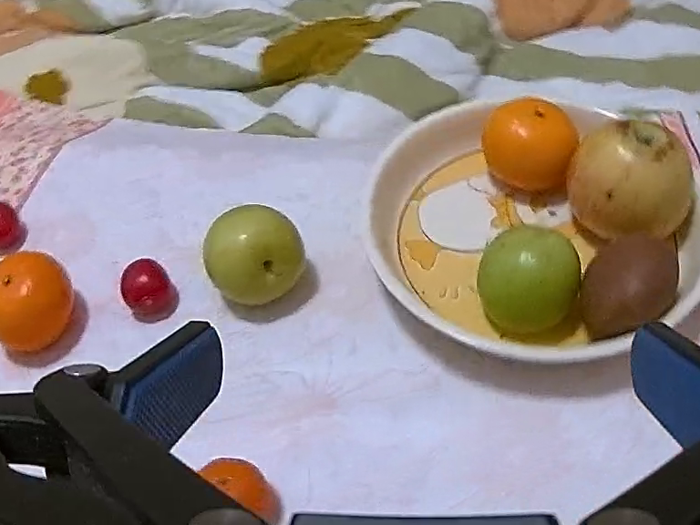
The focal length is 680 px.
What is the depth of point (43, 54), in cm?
84.1
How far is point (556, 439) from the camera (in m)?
0.30
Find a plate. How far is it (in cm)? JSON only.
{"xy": [429, 178], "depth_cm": 42.5}
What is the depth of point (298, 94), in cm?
75.6
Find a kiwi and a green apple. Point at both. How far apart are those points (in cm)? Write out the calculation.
Kiwi: at (632, 281), depth ≈ 30.7 cm
Green apple: at (252, 243), depth ≈ 34.1 cm
Difference across the image ≈ 18.6 cm
Depth difference = 34.1 - 30.7 = 3.4 cm
Total distance = sqrt(difference across the image^2 + depth difference^2) = sqrt(18.6^2 + 3.4^2) = 18.9 cm
